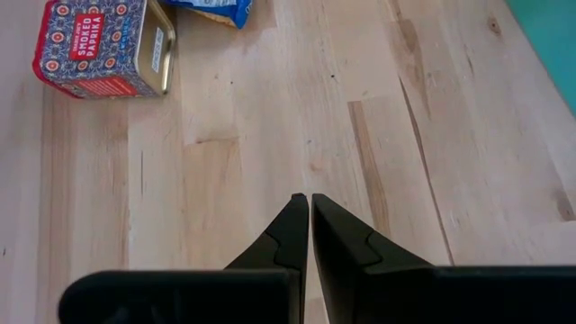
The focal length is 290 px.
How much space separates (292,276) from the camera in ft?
0.128

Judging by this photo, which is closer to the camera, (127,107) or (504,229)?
(504,229)

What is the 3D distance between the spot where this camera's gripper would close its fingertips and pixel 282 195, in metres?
0.105

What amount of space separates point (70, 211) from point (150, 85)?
0.115 m

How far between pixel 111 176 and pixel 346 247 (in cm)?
21.8

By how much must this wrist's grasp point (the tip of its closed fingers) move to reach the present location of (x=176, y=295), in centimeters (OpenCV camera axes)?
(-2.4, -0.2, -7.3)

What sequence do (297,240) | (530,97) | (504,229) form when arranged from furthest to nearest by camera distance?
(530,97) > (504,229) > (297,240)

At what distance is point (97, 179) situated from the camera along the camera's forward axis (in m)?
0.228

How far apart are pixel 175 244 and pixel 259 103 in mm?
124

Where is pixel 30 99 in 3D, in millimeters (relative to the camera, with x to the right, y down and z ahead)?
(-223, -52, 252)

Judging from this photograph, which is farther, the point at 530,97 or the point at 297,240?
the point at 530,97

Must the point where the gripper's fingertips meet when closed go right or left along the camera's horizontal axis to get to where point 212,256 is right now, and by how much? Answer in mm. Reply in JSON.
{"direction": "left", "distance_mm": 62}

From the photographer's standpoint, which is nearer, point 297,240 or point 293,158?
point 297,240

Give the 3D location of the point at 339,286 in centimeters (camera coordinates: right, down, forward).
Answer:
(1.5, 3.4, 7.9)

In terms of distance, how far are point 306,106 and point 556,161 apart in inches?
7.10

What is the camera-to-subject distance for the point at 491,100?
0.714 ft

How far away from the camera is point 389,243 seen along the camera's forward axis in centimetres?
7.1

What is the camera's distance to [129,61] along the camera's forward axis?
0.201 metres

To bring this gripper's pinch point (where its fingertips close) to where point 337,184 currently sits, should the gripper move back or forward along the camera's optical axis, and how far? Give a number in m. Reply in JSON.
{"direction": "forward", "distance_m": 0.103}

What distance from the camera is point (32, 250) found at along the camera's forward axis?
0.219 m

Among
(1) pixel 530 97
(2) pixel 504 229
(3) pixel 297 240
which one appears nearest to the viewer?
(3) pixel 297 240

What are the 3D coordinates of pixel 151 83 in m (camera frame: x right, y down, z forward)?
(-0.102, -0.058, 0.220)

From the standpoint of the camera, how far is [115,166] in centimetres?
23.0

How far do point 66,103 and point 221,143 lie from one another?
14.4 centimetres

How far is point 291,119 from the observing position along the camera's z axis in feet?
0.746

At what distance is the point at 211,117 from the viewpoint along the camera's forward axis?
234 millimetres

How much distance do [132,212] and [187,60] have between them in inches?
5.18
